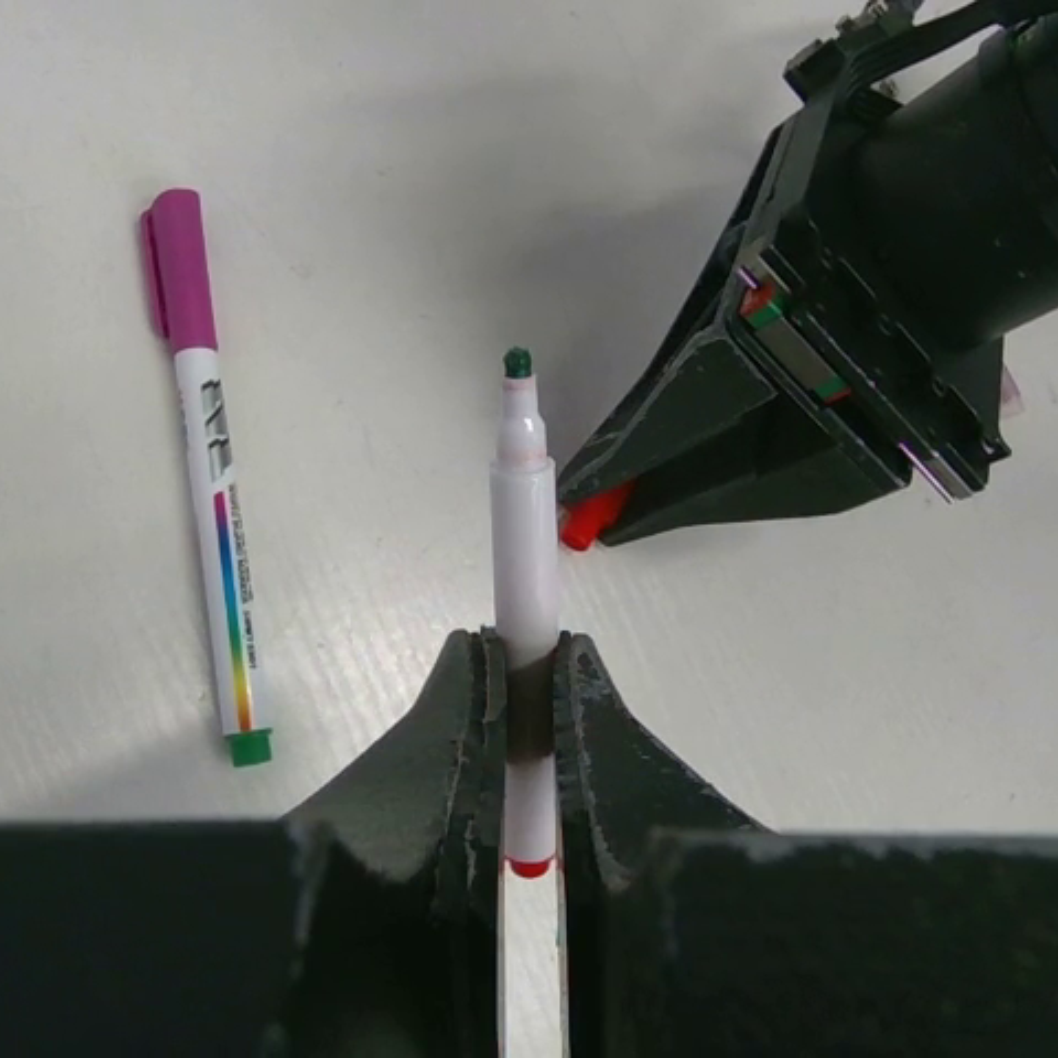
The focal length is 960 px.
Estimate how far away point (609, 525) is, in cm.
26.9
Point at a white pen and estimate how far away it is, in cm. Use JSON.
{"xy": [523, 505], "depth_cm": 12.7}
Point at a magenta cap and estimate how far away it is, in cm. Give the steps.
Position in the image: (173, 219)
Endpoints: (166, 189), (186, 347)
Size in pixels = √((186 − 166)² + (347 − 189)²) = 159 px
True size ≈ 4.0 cm
Depth = focal length × true size / size in pixels = 960 × 4.0 / 159 = 24.2 cm
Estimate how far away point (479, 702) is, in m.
0.11
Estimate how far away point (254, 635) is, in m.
0.23
